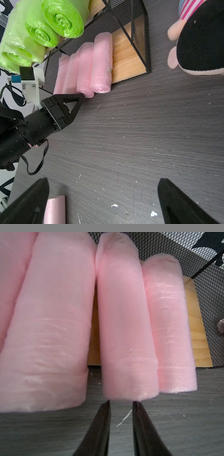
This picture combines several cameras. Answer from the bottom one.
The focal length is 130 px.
1. Which is farther out, the shelf seen at <197, 340> or the pink rolls seen at <123, 328>?
the shelf
2. What's the distance from my viewpoint to the dark table seen at <208, 425>? In inches, please.
6.5 in
3. Which one is less deep in the scene, the spot at pixel <85, 304> or the spot at pixel <51, 341>?
the spot at pixel <51, 341>
4. Next: the spot at pixel <7, 313> or the spot at pixel <158, 306>, which is closer to the camera?
the spot at pixel <7, 313>
5. How far off is the spot at pixel <4, 332> from whoever took this picture? In inches, please.
3.1 in
6. Tell me the distance from the camera to the spot at pixel <0, 272>. In inches, please.
3.1 in
7. Find the real distance, not the image one, between the spot at pixel <25, 329> and the dark table seen at <208, 425>. In inches, please.
9.1 in
8. What depth would a depth sensor at the camera report for the spot at pixel <25, 329>? In inches, please.
2.8 in
